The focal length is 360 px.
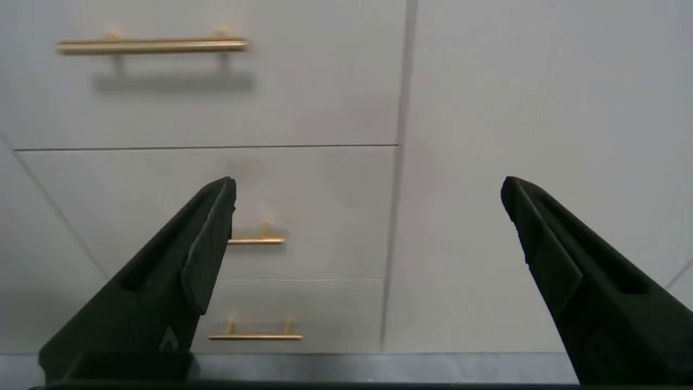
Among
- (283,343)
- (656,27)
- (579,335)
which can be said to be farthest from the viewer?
(283,343)

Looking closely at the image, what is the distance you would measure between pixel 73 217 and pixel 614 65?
0.596 metres

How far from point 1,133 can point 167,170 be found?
0.155 m

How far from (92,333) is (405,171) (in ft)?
1.119

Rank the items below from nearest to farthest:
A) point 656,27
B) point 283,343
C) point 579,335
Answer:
1. point 579,335
2. point 656,27
3. point 283,343

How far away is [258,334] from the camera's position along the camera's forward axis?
0.645 meters

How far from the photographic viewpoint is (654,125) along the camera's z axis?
1.129 ft

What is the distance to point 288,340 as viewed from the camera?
66.4cm

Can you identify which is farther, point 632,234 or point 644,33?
point 632,234

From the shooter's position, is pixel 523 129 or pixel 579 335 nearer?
pixel 579 335

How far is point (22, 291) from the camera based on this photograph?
554mm

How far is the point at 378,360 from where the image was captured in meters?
0.686

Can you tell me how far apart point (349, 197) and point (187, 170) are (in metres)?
0.179

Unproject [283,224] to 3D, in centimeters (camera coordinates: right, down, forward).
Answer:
(-7.8, 4.0, 44.0)

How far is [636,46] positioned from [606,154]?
11.7cm

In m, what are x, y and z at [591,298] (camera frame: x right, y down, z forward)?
(0.056, 0.024, 0.080)

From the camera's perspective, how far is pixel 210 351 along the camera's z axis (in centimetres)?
70.9

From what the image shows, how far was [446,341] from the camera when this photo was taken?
2.200ft

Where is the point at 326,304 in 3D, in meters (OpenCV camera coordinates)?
(-0.032, 0.182, 0.574)

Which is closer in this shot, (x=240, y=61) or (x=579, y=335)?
(x=579, y=335)

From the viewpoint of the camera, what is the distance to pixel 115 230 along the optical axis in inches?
17.55

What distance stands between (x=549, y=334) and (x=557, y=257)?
68.6cm

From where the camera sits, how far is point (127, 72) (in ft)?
0.991
